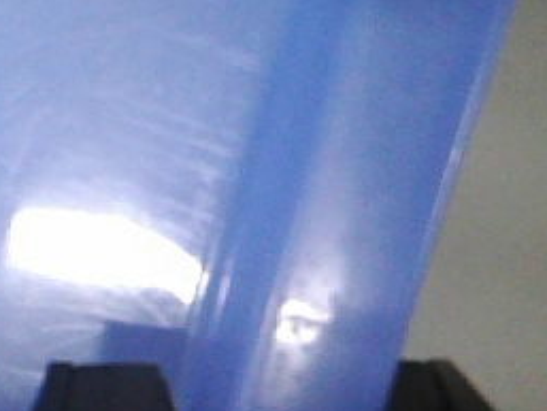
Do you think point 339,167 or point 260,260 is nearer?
point 339,167

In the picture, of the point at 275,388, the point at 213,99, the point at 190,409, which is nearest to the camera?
the point at 275,388

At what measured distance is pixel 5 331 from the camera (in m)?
0.16

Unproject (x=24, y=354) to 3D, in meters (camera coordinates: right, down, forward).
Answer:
(-0.038, 0.023, 0.161)

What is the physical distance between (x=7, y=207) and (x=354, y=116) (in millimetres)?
80

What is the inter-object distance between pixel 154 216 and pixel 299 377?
6.7 cm

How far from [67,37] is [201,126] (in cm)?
2.5

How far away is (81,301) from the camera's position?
15.9cm

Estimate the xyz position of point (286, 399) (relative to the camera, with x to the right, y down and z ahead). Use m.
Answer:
(0.001, 0.017, 0.093)

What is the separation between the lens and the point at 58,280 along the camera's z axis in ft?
0.52

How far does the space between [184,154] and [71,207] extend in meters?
0.02

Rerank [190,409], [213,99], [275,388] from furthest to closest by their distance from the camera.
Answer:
[213,99]
[190,409]
[275,388]

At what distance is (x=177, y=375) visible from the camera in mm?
163

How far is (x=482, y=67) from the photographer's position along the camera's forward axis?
9.2 centimetres

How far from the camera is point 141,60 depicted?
6.14 inches

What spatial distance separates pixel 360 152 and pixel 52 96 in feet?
0.25

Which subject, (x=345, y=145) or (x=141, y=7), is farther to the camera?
(x=141, y=7)

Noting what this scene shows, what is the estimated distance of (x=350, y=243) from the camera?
0.10 metres

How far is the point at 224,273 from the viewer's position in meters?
0.15

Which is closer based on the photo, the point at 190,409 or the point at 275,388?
the point at 275,388

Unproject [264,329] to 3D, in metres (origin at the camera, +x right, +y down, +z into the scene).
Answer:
(-0.001, 0.011, 0.095)

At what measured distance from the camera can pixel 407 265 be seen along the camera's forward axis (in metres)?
0.09
